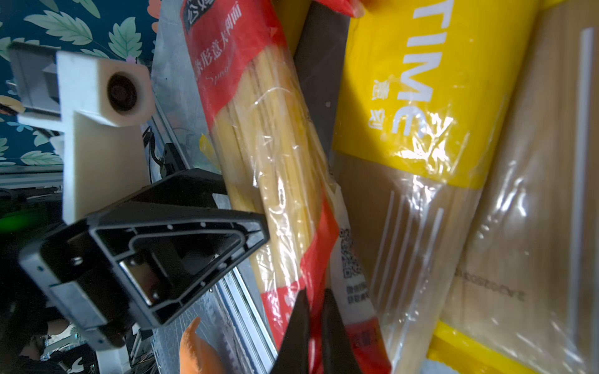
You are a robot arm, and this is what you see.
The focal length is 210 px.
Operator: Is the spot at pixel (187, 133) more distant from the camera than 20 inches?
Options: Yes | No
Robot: No
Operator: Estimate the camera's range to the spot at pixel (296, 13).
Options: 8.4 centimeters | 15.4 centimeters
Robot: 15.4 centimeters
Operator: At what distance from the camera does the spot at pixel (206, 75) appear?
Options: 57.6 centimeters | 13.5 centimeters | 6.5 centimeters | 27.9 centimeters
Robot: 13.5 centimeters
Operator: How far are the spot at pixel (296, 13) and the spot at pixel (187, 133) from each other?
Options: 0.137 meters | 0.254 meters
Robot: 0.254 meters
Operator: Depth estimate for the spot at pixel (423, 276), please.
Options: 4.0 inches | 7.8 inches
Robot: 4.0 inches
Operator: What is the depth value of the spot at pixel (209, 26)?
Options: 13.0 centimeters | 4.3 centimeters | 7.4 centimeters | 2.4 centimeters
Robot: 13.0 centimeters
